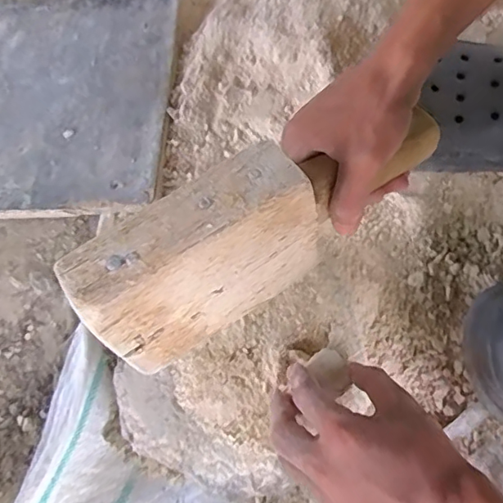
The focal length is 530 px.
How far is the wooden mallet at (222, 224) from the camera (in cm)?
33.2
